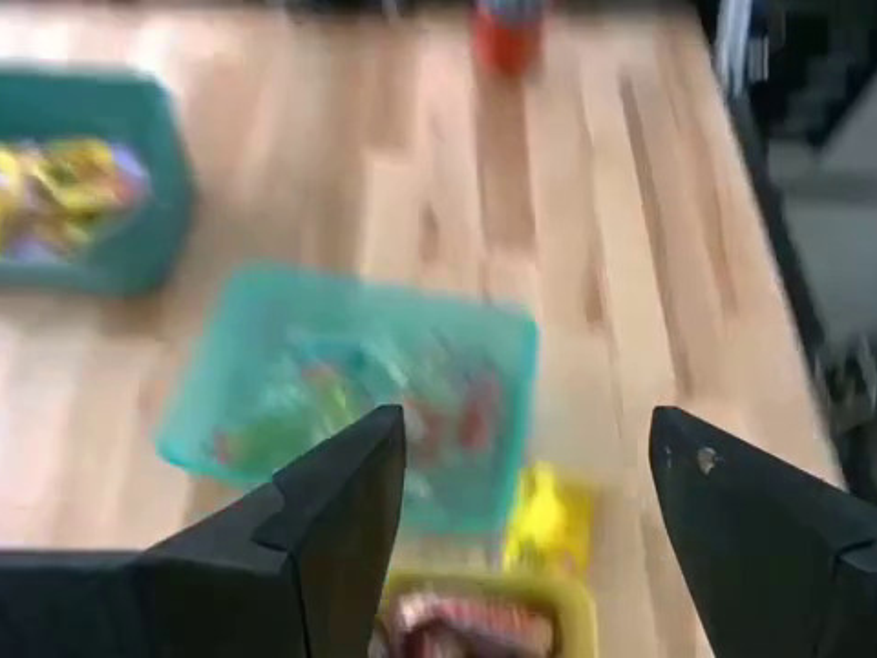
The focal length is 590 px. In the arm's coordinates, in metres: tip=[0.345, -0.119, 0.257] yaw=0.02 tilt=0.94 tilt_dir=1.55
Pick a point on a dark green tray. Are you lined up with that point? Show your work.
Dark green tray: at (94, 265)
Going straight down, the gripper lands at: (480, 615)
Error right in the picture ≈ -0.237 m
Error up in the picture ≈ 0.190 m
Picture right, in the arm's axes = (cos(yaw), sin(yaw)) = (cos(0.02), sin(0.02)) = (1.000, 0.020)
Picture up, in the arm's axes = (-sin(yaw), cos(yaw)) = (-0.020, 1.000)
Move = error right × picture right + error up × picture up = -0.237 × (1.000, 0.020) + 0.190 × (-0.020, 1.000) = (-0.241, 0.185) m
Target = tip + move = (0.345, -0.119) + (-0.241, 0.185) = (0.104, 0.066) m
Distance to move = √((-0.241)² + 0.185²) = 0.304 m
Lined up (within 0.02 m)? 0.304 ≥ 0.02, so no
